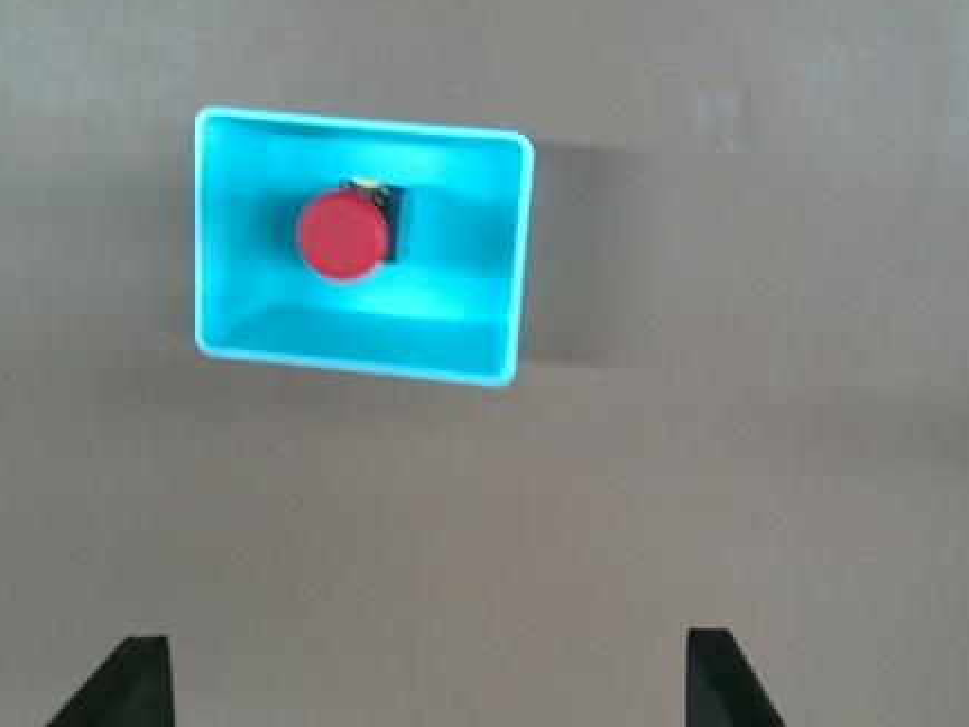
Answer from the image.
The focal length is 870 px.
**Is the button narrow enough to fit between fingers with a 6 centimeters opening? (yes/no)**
yes

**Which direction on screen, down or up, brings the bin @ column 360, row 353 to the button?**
up

